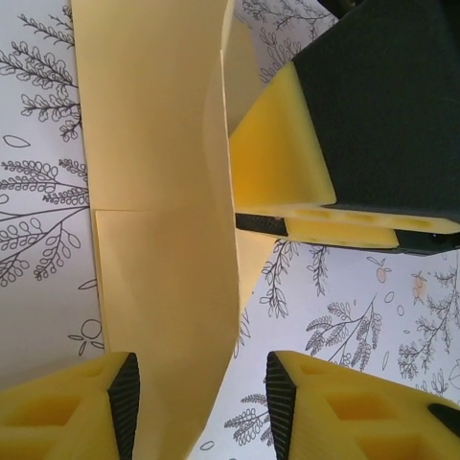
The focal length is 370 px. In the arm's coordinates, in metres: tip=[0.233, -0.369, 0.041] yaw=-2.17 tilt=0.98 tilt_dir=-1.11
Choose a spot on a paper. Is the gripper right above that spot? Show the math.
Paper: pixel (155, 192)
Going straight down, the gripper lands at: (160, 368)
Error right in the image ~ -0.010 m
Error up in the image ~ 0.051 m
Image right, in the arm's axes = (cos(yaw), sin(yaw)) = (cos(-2.17), sin(-2.17)) = (-0.564, -0.826)
Image up, in the arm's axes = (-sin(yaw), cos(yaw)) = (0.826, -0.564)
Move = error right * image right + error up * image up = -0.010 * (-0.564, -0.826) + 0.051 * (0.826, -0.564) = (0.048, -0.021) m
Goal = tip + move = (0.233, -0.369) + (0.048, -0.021) = (0.281, -0.390) m
Distance to move = sqrt(0.048**2 + (-0.021)**2) = 0.052 m
Lined up (within 0.02 m)? 0.052 >= 0.02, so no
